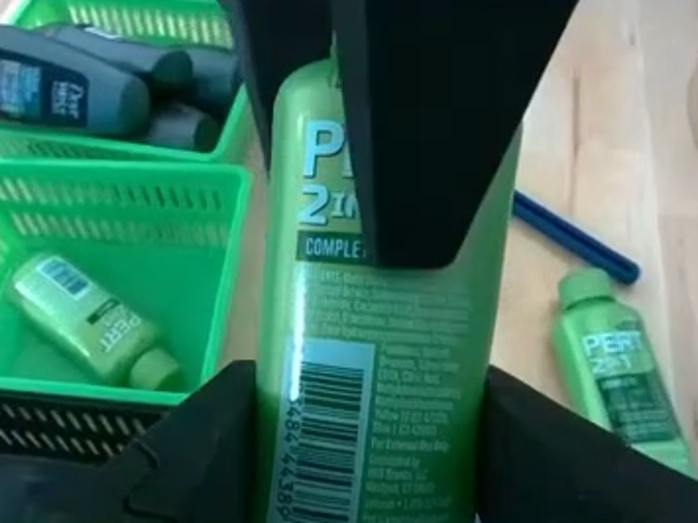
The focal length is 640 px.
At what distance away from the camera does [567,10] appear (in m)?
0.077

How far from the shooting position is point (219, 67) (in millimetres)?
338

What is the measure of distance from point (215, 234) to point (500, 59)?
0.257m

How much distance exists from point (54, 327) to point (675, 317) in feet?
0.945

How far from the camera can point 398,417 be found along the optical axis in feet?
0.283

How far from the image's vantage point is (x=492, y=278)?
9.2cm

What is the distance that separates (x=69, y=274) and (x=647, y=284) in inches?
10.90

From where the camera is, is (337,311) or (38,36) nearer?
(337,311)

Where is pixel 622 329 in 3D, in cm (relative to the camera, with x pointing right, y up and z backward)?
(11.4, -2.9, -27.6)

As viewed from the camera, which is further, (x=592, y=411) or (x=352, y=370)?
(x=592, y=411)

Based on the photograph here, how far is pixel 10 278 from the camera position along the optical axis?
0.319 metres

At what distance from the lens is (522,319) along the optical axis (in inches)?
12.11

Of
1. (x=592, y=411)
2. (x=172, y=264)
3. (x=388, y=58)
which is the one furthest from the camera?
(x=172, y=264)

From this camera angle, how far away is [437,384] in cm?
8.7

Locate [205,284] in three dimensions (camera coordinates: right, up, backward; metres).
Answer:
(-0.073, -0.012, -0.317)

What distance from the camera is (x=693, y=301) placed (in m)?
0.312

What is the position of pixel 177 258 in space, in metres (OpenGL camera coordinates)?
(-0.089, 0.001, -0.326)

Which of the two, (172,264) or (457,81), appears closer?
(457,81)

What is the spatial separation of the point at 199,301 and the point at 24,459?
4.19 inches

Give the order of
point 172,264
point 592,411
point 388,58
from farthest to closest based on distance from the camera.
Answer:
1. point 172,264
2. point 592,411
3. point 388,58

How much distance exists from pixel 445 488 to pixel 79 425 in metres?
0.202

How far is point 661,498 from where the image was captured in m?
0.064

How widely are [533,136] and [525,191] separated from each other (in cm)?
4.0
